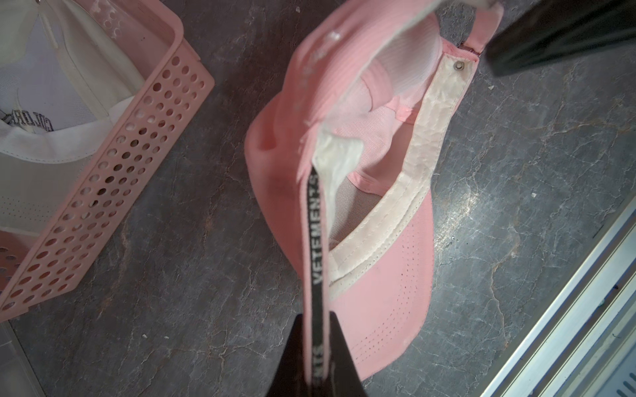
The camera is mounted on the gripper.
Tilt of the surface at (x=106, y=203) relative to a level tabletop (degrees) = 86
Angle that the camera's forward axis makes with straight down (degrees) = 3
